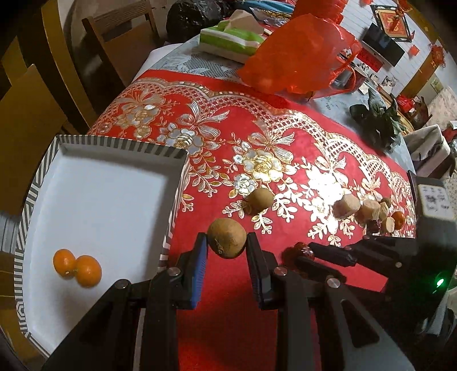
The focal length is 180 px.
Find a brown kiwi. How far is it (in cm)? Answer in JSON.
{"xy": [226, 233], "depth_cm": 10.8}
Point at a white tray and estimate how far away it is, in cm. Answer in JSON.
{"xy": [107, 199], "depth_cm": 17.4}
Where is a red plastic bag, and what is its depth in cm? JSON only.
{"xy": [297, 59], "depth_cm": 20.9}
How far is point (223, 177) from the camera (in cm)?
20.7
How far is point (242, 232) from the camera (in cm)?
11.4
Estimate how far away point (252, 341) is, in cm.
13.8
